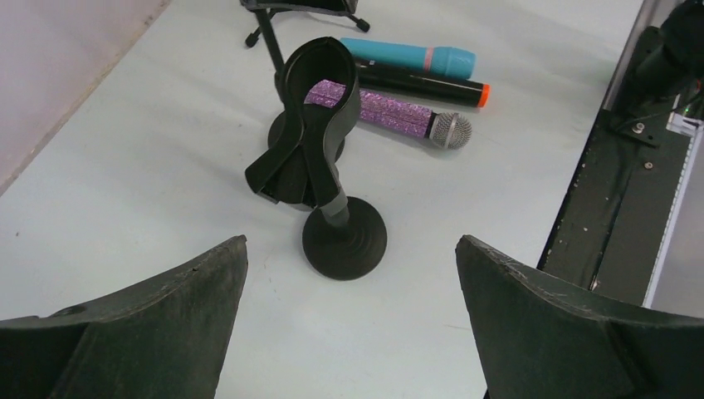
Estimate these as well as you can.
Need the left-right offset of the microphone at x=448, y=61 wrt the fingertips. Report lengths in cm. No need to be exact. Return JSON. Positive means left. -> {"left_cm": -14}
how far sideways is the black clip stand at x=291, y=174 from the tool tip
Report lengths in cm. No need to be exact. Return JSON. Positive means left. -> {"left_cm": 3}
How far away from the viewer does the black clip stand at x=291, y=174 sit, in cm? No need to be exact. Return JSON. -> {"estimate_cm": 19}
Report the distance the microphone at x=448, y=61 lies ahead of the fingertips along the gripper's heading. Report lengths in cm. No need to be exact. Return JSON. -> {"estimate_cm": 39}
